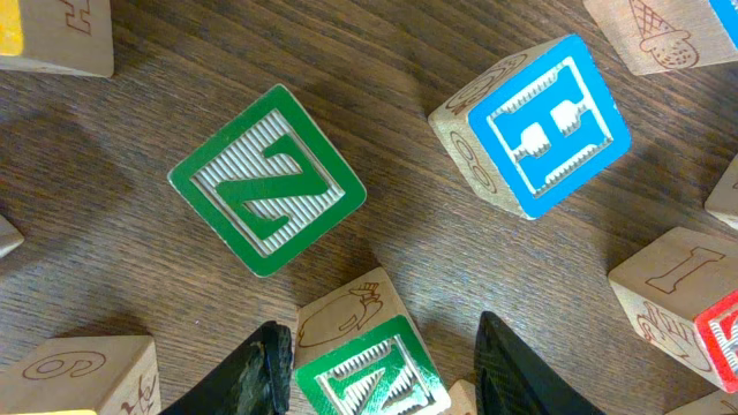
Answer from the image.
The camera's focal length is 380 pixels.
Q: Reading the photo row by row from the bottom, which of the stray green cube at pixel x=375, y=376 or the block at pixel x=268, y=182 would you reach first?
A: the stray green cube
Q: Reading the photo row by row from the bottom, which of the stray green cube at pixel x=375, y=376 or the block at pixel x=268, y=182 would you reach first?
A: the stray green cube
